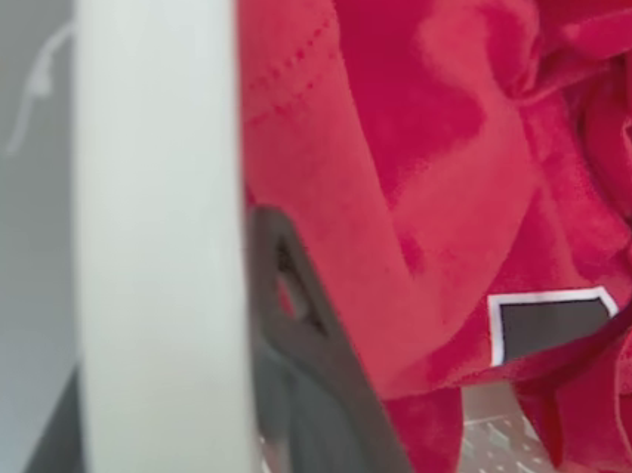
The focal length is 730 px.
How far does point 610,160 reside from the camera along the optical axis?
185 mm

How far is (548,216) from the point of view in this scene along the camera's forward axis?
6.89 inches

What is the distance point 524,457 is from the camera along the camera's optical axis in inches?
8.35

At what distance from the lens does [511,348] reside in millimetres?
173

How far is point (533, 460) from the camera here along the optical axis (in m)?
0.211

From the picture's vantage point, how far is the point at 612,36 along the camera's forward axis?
0.511ft

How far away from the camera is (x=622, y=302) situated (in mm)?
192

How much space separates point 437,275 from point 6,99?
0.118 meters

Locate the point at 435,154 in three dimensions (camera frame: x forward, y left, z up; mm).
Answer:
(122, -19, 14)

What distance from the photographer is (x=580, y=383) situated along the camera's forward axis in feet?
0.646

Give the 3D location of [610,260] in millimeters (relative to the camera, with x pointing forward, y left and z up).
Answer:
(193, -72, -6)

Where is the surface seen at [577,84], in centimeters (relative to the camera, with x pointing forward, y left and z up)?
(18.3, -6.2, 3.7)

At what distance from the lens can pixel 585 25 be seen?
149 millimetres
